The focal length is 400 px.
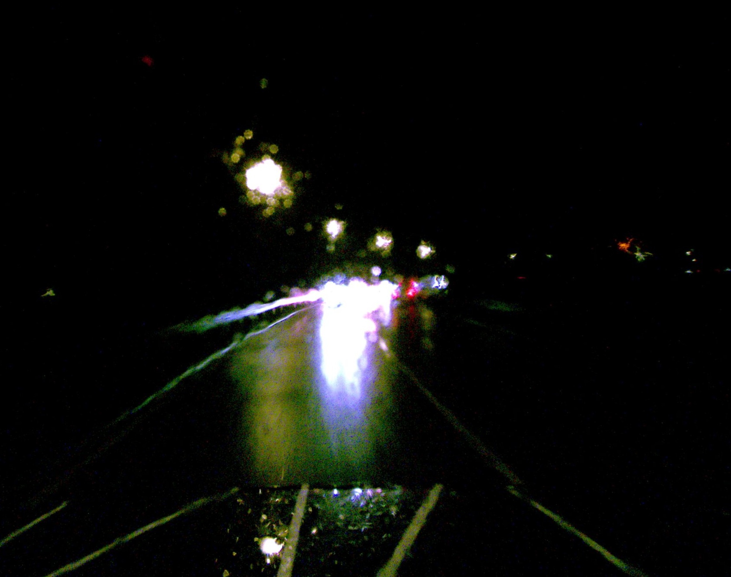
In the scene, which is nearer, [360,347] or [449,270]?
[360,347]

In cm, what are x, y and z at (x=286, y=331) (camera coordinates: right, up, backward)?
(-277, -152, -1384)

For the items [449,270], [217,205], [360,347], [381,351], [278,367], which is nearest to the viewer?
[278,367]

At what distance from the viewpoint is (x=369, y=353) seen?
972 centimetres

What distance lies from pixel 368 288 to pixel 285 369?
38.7m

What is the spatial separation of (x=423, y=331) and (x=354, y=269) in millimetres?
51152

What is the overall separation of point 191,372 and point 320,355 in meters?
3.12

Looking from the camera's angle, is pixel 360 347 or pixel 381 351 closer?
pixel 381 351

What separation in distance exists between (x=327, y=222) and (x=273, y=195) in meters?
24.2

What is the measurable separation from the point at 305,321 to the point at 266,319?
1800 mm

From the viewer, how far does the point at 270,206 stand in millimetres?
20713

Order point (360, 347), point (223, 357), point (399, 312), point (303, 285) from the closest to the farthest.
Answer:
point (223, 357) < point (360, 347) < point (399, 312) < point (303, 285)

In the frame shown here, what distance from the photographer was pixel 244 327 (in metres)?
15.0

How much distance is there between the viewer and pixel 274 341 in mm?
11478

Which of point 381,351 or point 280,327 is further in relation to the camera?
point 280,327

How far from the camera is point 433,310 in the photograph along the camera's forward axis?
75.3 feet

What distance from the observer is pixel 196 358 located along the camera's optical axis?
8.19 m

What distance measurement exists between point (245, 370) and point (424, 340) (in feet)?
18.9

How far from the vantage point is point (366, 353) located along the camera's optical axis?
9.63 m

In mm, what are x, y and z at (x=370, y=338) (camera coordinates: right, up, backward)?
(141, -1501, -12221)

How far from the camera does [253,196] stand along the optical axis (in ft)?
59.4

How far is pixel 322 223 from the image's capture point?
43.6 m

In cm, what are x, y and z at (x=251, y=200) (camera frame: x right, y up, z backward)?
(-530, 414, -1803)
